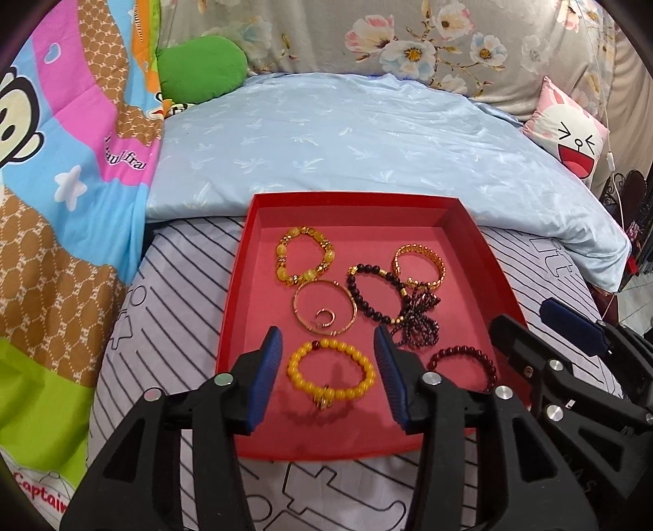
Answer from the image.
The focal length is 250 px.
Q: How far does the red tray @ (239,286) lie from the point of view of this shot?
A: about 20 cm
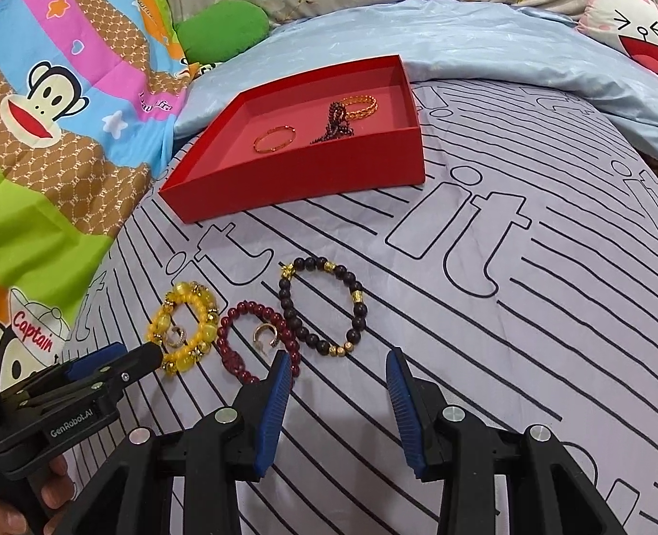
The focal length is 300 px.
Q: How far does the red tray @ (298,181) lie from the point of view of this shot?
A: about 23 cm
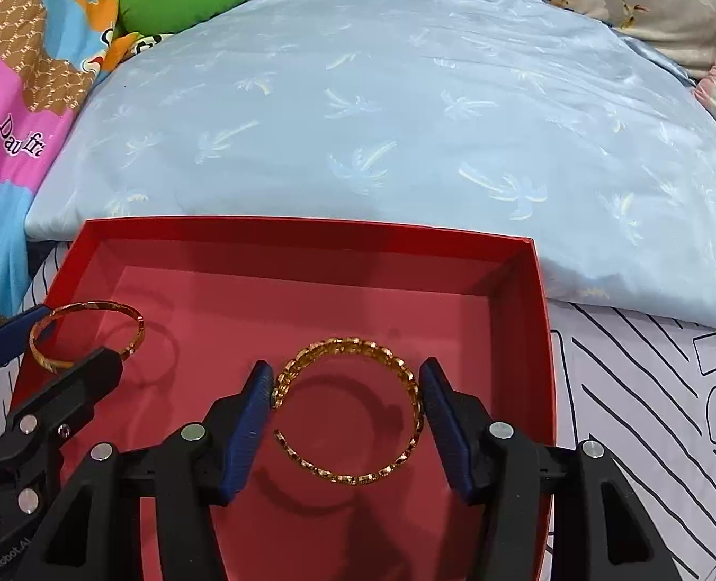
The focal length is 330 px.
Q: How far does the surface at (366,206) lie from the point of view of this shot?
A: about 15 cm
